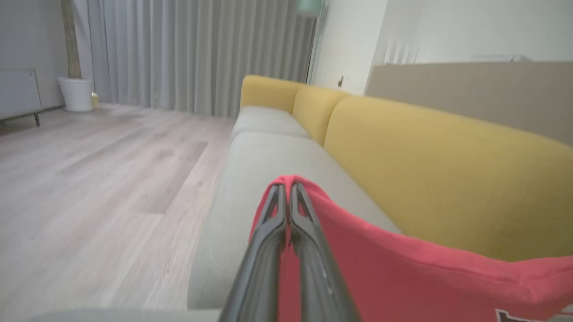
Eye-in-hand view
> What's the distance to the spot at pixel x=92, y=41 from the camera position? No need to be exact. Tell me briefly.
It's 285 cm away.
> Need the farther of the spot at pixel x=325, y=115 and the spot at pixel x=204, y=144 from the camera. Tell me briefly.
I'd go with the spot at pixel x=204, y=144.
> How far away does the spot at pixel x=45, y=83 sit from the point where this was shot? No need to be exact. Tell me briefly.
About 218 cm from the camera.
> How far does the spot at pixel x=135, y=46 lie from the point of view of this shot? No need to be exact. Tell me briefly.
298 cm or so.
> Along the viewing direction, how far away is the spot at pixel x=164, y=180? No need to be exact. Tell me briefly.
It's about 137 cm away.
